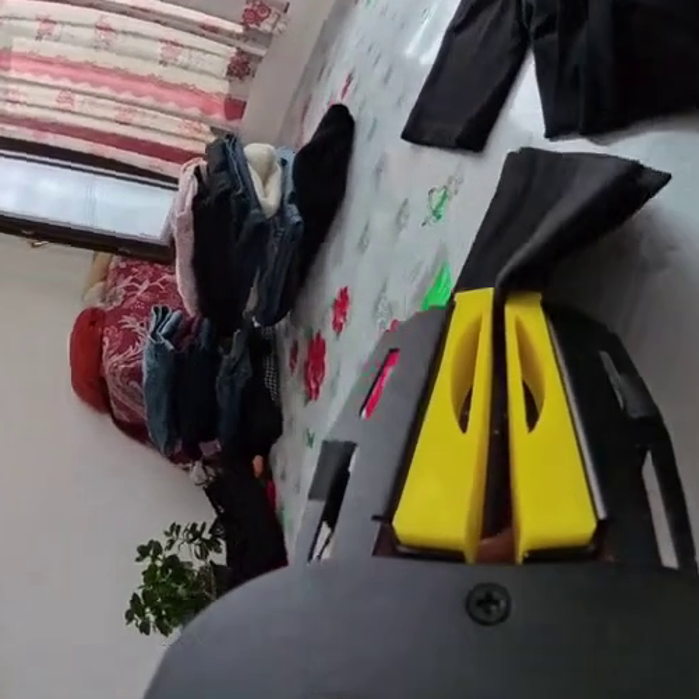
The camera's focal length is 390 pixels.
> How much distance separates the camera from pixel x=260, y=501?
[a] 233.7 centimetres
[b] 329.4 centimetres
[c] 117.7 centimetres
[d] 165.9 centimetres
c
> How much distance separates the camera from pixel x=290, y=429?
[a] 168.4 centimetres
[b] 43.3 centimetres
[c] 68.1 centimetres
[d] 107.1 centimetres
d
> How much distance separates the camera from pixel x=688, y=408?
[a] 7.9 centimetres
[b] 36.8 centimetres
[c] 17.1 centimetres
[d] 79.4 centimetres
c
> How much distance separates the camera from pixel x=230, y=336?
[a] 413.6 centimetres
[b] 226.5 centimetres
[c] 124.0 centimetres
c
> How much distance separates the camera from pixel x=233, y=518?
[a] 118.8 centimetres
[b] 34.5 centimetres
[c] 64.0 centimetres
a
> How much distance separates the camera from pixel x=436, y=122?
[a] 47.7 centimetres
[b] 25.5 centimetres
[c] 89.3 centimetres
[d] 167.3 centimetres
a
